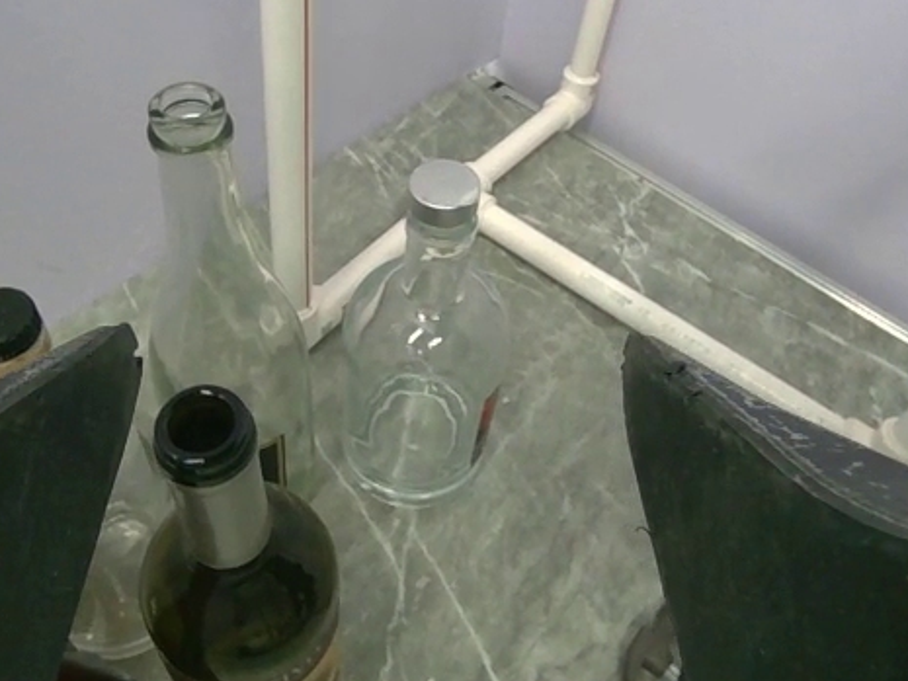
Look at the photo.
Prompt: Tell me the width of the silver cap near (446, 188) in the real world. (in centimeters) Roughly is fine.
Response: About 3 cm, judging by the image.

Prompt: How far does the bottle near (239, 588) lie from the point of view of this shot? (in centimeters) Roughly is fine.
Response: Depth: 29 cm.

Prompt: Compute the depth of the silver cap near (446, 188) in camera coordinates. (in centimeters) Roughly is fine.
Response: Its depth is about 38 cm.

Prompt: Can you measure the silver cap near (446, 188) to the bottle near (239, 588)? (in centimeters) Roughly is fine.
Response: I'd say 19 cm.

